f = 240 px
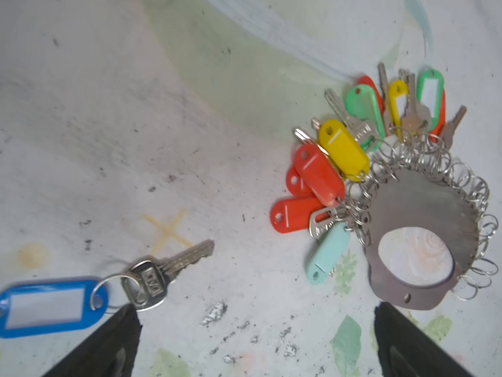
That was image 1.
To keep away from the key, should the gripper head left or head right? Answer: Left
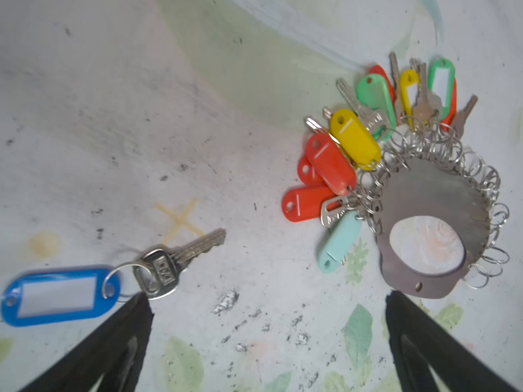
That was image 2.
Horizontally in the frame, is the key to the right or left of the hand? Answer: Right
